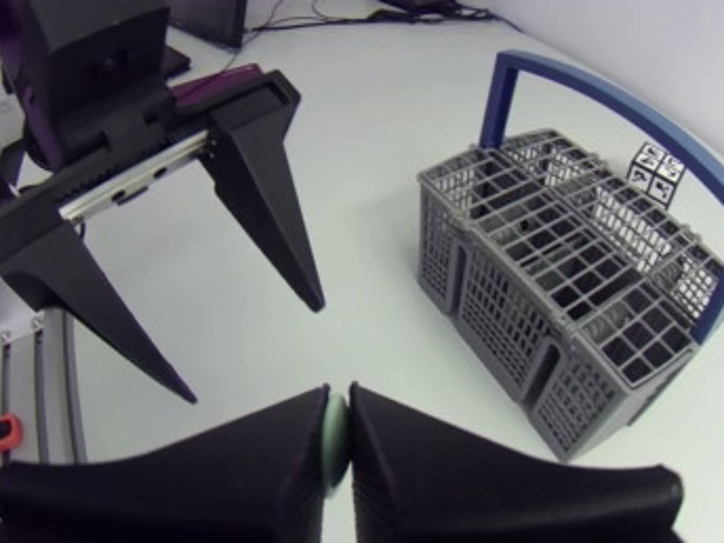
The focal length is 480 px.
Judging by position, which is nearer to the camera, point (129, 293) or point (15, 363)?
point (15, 363)

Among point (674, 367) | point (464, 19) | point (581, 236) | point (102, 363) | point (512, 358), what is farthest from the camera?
point (464, 19)

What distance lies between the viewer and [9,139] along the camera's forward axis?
7.453 feet

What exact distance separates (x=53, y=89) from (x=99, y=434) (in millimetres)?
315

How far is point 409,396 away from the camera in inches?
14.08

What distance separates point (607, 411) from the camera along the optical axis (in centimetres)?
24.0

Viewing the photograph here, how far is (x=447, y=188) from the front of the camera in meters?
0.344

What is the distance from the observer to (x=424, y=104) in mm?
663

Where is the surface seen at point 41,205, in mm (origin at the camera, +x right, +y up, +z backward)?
(-113, 24, -141)

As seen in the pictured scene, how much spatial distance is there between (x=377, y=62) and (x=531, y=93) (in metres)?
0.269

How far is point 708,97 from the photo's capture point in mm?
563

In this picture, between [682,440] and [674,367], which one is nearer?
[674,367]

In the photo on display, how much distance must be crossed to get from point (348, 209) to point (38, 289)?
38.8 centimetres

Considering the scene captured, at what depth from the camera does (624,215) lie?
0.315 m

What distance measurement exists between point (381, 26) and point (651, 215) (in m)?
0.785

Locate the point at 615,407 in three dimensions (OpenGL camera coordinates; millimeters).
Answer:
(141, -75, -232)

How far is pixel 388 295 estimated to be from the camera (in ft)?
1.396
